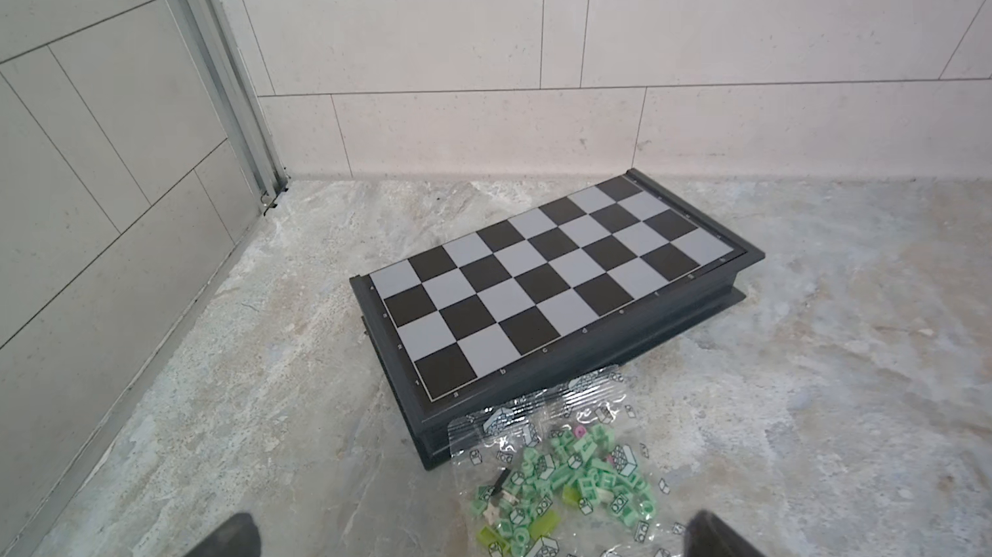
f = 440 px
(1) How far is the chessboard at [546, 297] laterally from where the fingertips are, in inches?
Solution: right 2.0in
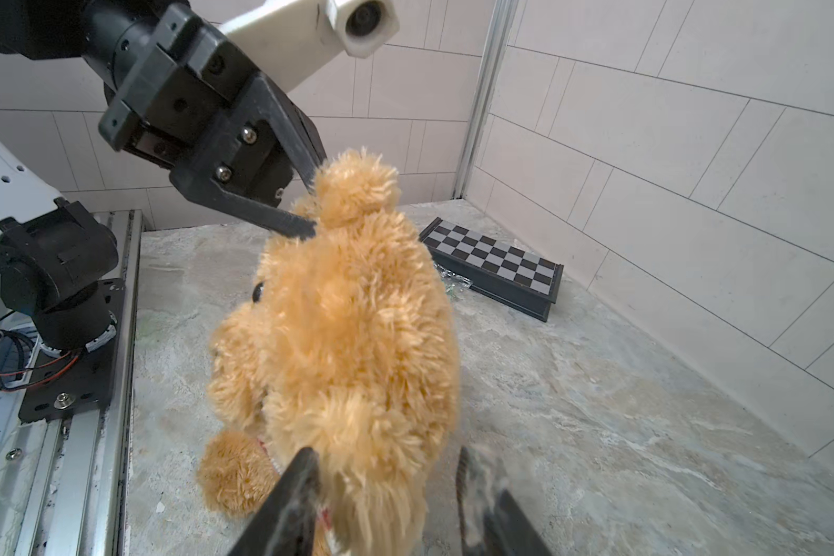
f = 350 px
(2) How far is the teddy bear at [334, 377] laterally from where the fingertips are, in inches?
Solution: left 0.6in
